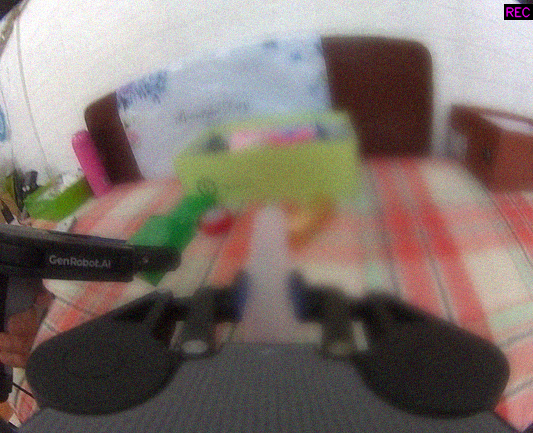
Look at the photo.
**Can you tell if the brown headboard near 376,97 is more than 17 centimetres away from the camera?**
Yep.

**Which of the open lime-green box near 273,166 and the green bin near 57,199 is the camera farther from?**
green bin

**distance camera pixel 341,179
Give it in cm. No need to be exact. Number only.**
33

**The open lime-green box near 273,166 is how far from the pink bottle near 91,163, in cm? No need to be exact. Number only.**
53

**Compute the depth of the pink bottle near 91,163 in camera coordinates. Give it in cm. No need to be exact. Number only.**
53

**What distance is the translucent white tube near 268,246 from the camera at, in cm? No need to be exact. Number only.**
15

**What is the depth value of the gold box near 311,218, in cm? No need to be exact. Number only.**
28

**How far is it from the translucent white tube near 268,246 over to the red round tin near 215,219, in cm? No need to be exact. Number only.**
20

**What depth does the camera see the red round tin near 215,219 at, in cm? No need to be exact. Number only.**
33

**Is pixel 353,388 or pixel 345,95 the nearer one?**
pixel 353,388

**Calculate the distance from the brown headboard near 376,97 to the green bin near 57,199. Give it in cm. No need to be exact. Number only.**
78

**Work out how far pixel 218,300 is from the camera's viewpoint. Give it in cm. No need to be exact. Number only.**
9

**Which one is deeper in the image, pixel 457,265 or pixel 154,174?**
pixel 154,174

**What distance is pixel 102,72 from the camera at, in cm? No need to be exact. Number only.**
46

